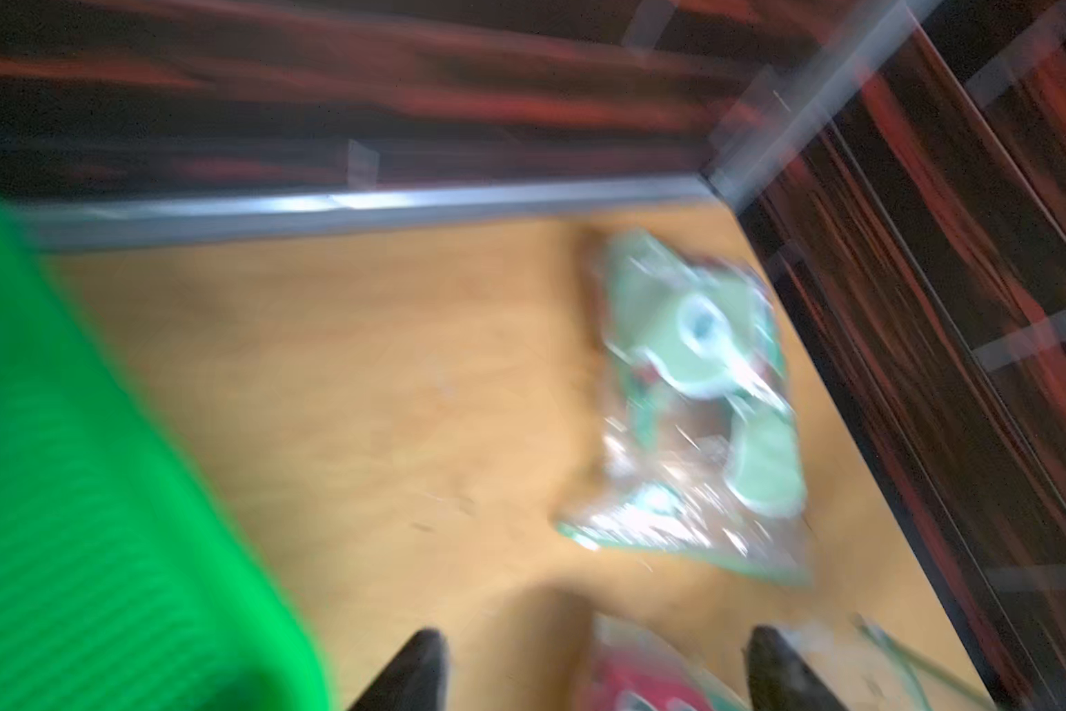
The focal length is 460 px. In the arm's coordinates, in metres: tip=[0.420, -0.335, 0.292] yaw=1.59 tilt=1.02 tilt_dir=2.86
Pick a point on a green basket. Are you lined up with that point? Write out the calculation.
Green basket: pixel (111, 659)
Where the gripper would land, going straight down: (409, 645)
Gap right in the image ≈ -0.154 m
Gap up in the image ≈ -0.006 m
Image right, in the arm's axes = (cos(yaw), sin(yaw)) = (cos(1.59), sin(1.59)) = (-0.019, 1.000)
Image up, in the arm's axes = (-sin(yaw), cos(yaw)) = (-1.000, -0.019)
Move = gap right × image right + gap up × image up = -0.154 × (-0.019, 1.000) + (-0.006) × (-1.000, -0.019) = (0.009, -0.154) m
Goal = tip + move = (0.420, -0.335) + (0.009, -0.154) = (0.429, -0.489) m
Distance to move = √(0.009² + (-0.154)²) = 0.154 m
Lined up (within 0.02 m)? 0.154 ≥ 0.02, so no
